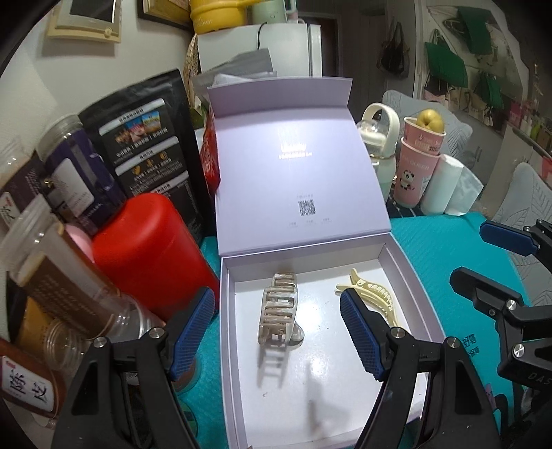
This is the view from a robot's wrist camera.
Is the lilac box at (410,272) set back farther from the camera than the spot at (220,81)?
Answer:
no
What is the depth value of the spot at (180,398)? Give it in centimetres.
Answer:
roughly 17.0 cm
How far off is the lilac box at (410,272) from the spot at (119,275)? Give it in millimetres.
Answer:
roughly 301 mm
